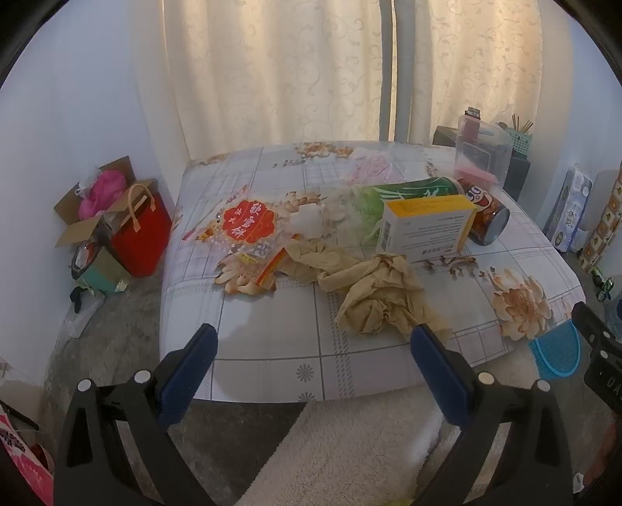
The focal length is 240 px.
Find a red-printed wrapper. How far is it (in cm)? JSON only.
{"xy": [248, 225], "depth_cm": 29.1}
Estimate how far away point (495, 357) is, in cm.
16.5
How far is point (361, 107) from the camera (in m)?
0.965
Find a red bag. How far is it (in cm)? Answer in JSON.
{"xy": [140, 237], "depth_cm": 88.0}
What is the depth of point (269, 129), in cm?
106.1
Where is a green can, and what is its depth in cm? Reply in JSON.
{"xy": [416, 189], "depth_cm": 25.8}
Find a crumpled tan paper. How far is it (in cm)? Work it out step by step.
Location: (373, 296)
Endpoints: (358, 331), (371, 259)
Span in the image = sqrt((371 - 358)^2 + (331 - 259)^2) = 73 px
Actual span: about 6.6 cm
Distance = focal length * actual span / span in the image = 240 * 6.6 / 73 = 21.7 cm
